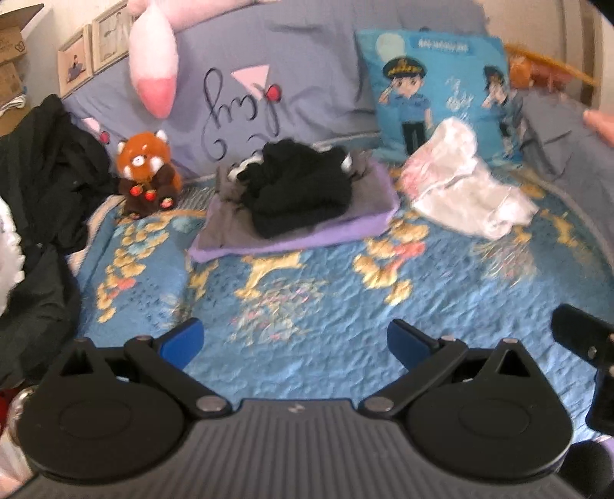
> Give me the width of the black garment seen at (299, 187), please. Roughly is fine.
~177 mm
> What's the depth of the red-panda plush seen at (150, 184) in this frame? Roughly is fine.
~666 mm
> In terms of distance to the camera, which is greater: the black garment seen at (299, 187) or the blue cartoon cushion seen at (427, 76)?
The blue cartoon cushion
